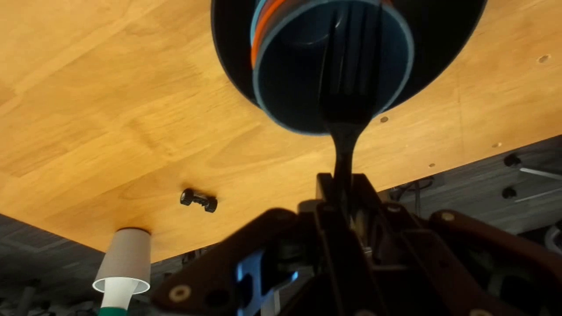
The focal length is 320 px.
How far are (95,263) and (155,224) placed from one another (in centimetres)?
207.7

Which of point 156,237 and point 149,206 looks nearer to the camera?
point 149,206

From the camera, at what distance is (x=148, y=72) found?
0.29m

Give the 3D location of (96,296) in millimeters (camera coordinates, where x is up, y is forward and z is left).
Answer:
(-1131, 2677, 1542)

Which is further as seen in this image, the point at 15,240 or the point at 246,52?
the point at 15,240

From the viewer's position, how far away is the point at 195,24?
10.26 inches

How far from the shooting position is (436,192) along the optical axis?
190.2cm

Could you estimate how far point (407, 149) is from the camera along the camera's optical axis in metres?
0.41

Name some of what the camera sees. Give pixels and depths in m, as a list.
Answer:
- black fork (346, 102): 0.158 m

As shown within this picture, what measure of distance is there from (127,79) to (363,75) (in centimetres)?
23.0

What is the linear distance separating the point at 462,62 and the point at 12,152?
483 mm

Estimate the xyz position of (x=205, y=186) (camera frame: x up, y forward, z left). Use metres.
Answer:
(-0.037, 0.440, 0.105)

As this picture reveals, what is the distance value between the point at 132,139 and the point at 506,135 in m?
0.45

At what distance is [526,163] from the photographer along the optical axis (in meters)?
1.75

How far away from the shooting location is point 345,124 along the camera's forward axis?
156 millimetres

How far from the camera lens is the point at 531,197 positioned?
2041mm

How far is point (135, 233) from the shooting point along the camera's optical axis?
0.50 metres

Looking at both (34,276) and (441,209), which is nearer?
(441,209)
